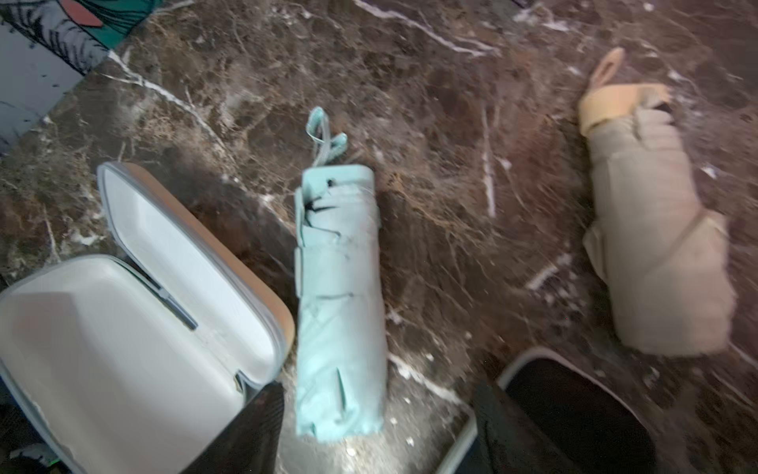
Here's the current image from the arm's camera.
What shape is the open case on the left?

Rectangular with rounded corners

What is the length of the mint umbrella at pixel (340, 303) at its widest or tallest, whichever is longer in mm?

201

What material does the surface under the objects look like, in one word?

Marble

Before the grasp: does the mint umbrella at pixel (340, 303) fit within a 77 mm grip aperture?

Yep

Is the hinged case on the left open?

Yes, its lid is open and the white inside is showing.

